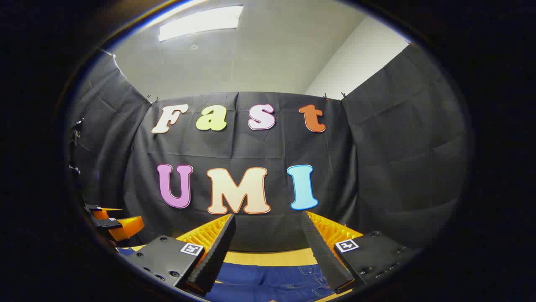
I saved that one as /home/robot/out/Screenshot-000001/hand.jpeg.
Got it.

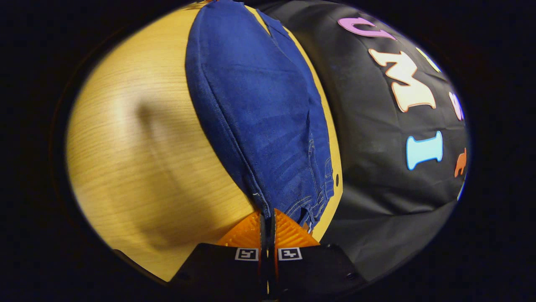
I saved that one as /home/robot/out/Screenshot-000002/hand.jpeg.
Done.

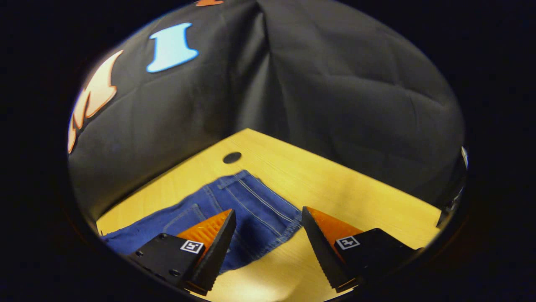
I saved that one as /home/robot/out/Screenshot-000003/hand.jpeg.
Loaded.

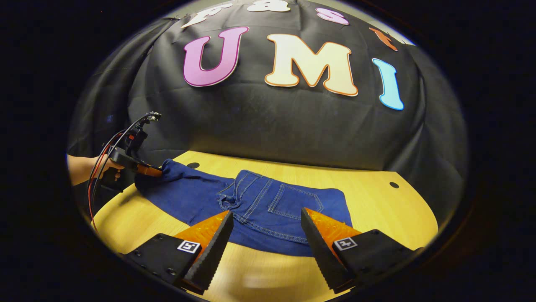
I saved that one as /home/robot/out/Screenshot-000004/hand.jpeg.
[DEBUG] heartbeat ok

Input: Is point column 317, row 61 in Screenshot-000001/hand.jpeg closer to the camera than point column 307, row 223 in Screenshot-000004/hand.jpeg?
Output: no
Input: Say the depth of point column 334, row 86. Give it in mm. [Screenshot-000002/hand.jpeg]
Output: 493 millimetres
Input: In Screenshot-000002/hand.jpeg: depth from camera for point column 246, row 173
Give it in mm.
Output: 117 millimetres
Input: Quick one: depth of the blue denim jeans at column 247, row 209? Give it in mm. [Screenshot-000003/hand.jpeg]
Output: 195 millimetres
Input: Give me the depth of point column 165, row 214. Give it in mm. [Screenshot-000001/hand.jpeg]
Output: 535 millimetres
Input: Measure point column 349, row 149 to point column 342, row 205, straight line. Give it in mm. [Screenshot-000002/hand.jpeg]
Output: 444 millimetres
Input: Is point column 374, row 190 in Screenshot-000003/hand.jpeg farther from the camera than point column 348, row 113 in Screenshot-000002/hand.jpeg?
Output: no
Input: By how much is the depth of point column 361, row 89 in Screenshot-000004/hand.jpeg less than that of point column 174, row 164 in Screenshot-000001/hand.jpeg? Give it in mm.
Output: 279 millimetres
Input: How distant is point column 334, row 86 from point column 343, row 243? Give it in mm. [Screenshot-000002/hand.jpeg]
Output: 973 millimetres
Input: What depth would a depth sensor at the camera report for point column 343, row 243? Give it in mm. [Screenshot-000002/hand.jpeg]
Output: 526 millimetres
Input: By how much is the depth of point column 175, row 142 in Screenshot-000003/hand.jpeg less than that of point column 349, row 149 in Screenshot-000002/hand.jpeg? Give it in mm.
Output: 209 millimetres
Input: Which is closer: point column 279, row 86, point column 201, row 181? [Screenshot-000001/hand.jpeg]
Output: point column 201, row 181
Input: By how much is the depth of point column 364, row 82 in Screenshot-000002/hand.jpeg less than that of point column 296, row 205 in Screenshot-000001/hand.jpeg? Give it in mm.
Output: 328 millimetres
